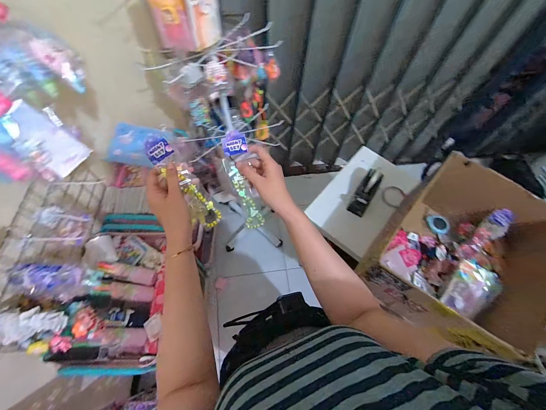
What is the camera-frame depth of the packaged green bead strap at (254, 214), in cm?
48.9
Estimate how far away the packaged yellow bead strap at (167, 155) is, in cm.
46.9
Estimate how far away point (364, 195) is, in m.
0.850
